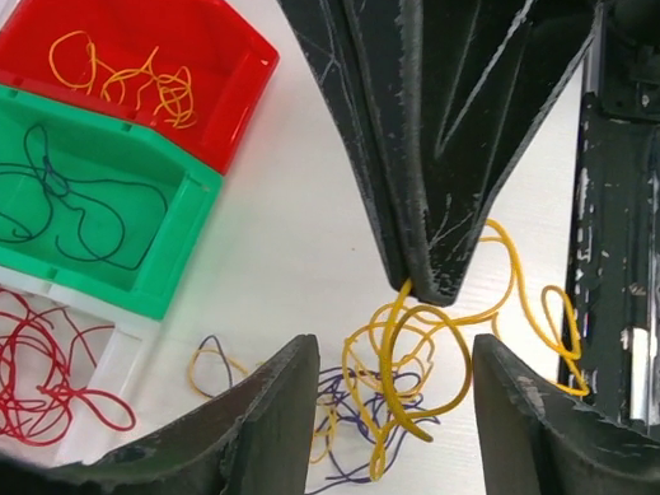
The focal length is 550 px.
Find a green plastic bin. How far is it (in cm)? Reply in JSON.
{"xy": [50, 190], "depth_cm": 44.2}
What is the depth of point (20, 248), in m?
0.42
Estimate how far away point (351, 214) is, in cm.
45.1
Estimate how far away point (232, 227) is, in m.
0.45
